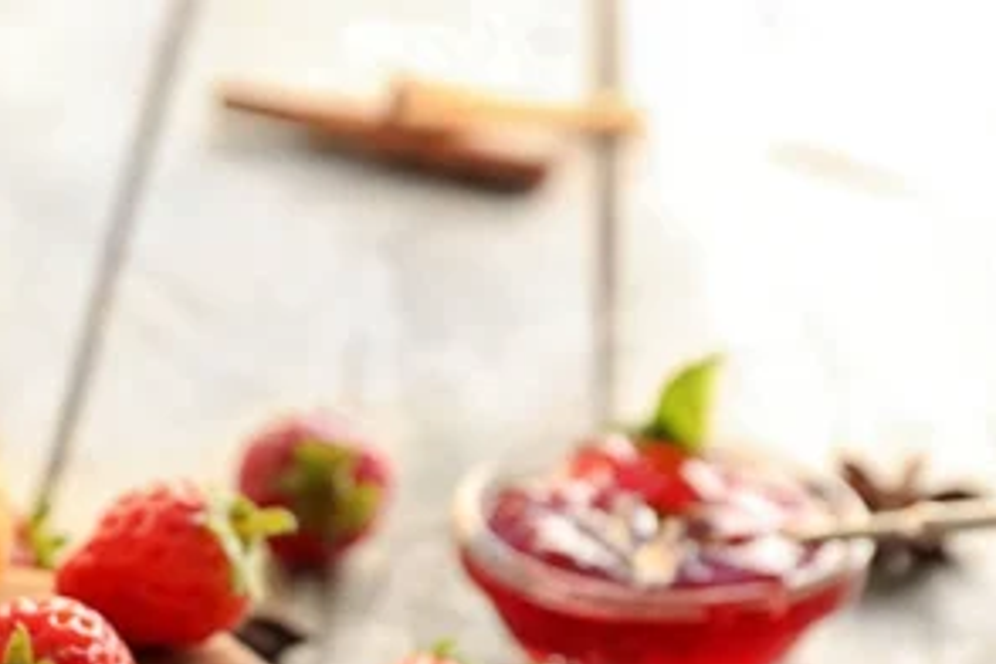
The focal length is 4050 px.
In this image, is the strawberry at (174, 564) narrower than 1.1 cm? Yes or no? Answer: No.
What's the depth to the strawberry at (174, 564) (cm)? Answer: 66.6 cm.
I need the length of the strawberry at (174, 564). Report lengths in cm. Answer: 4.0 cm.
